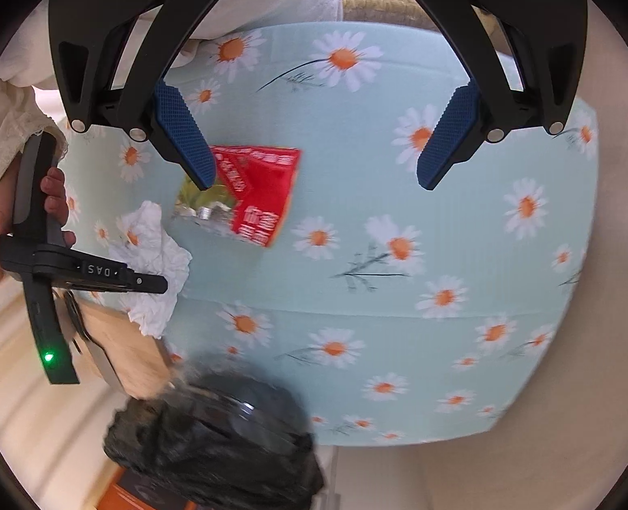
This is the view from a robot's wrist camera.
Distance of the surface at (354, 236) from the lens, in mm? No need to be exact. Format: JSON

{"result_mm": 218}

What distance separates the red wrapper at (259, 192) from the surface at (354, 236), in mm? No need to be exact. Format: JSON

{"result_mm": 90}

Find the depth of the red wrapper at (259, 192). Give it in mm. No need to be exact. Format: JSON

{"result_mm": 194}

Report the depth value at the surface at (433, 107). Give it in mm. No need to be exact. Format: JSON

{"result_mm": 168}

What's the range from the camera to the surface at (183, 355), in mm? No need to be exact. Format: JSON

{"result_mm": 313}

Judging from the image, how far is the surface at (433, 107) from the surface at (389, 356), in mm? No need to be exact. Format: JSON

{"result_mm": 263}

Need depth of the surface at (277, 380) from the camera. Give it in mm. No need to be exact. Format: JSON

{"result_mm": 301}

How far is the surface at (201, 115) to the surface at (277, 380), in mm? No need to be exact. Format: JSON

{"result_mm": 322}

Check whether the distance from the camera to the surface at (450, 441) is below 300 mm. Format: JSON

{"result": false}

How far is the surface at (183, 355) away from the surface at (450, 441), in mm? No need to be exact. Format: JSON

{"result_mm": 751}

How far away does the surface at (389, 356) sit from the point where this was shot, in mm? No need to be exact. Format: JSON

{"result_mm": 265}

